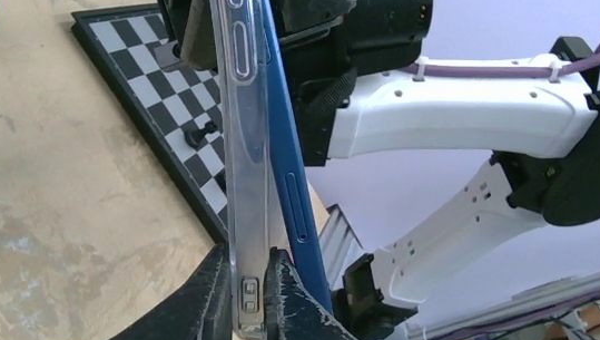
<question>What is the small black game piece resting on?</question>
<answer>on the checkered board</answer>
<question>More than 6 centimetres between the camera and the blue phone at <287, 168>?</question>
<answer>Yes.</answer>
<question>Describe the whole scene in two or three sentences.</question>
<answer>Worn black gripper fingers are close to a clear phone-style case, with a blue phone-like object right beside it. Behind them, a black and white checkered board with a dark piece on it sits on a tan, worn surface. A white and black robot arm with a purple cable stands in front of a pale lavender wall.</answer>
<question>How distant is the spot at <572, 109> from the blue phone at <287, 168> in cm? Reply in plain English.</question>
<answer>Straight-line distance, the blue phone at <287, 168> to the spot at <572, 109>: 27.4 centimetres.</answer>
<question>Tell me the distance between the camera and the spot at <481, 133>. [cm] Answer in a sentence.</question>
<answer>Measured from the camera, the spot at <481, 133> is 33.6 centimetres away.</answer>
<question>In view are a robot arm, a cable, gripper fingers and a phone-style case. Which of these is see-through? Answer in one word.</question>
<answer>Case</answer>
